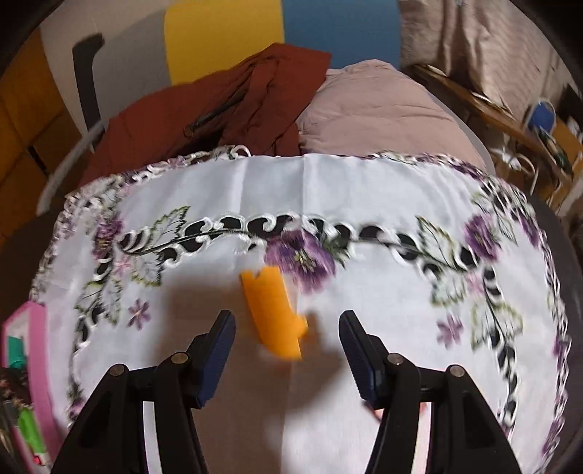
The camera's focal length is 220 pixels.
1. I'd like to know the distance between the surface at (469,315) and the surface at (310,198). Use centimeters. A rough figure will do.
19 cm
2. Estimate the real-world distance between the surface at (310,405) and the surface at (401,165). Use centimeters. A rough figure will do.
27 cm
3. Pick the farther one: the surface at (310,405) or the surface at (184,173).
the surface at (184,173)
4. Where along the depth axis is the surface at (223,125), counting from the camera in centimeters? A rough figure will do.
42 cm
5. How far is the surface at (184,173) from the surface at (223,125) in centimeters? A rough figure will do.
25 cm
6. What's the camera depth reading for the surface at (401,165) in centimeters? A rough figure will do.
24 cm
7. Find how much deeper the surface at (470,172) is than the surface at (469,315) in this image. Use centimeters. A rough figure will do.
9 cm
